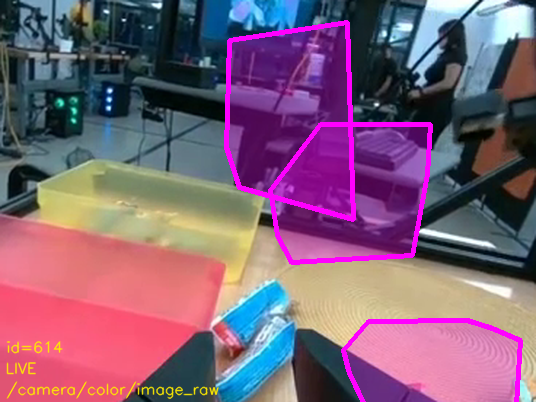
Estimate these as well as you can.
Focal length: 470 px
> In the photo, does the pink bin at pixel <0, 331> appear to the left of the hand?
yes
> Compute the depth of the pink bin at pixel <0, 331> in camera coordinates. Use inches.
about 15.2 inches
